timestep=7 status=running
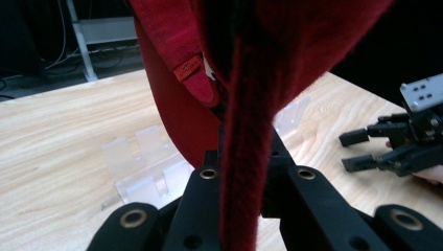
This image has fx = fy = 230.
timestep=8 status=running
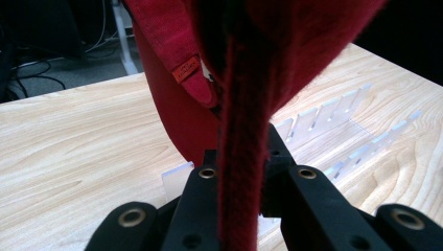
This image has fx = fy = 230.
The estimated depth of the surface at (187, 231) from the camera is 5.3cm.
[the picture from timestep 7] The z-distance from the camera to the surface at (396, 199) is 38.0cm.
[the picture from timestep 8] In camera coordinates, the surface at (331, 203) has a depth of 6.0cm.
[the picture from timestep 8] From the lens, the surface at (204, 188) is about 6.9cm away.
